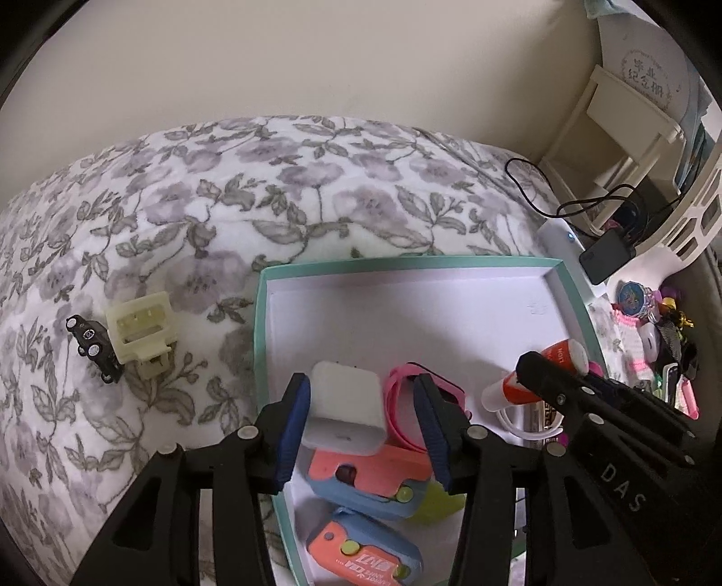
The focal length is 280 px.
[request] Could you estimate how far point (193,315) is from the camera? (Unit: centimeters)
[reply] The camera sees point (193,315) at a depth of 17.9 centimeters.
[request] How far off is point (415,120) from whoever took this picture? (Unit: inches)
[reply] The camera sees point (415,120) at a depth of 14.5 inches.
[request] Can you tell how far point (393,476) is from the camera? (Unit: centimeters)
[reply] The estimated depth of point (393,476) from the camera is 13.4 centimeters.
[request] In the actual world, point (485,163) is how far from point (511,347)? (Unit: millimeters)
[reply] The Euclidean distance from point (485,163) to point (511,347) measures 300 millimeters.
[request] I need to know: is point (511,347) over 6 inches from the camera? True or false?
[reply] true
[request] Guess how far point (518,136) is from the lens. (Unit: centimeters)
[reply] From where the picture was taken, point (518,136) is about 39.6 centimeters away.
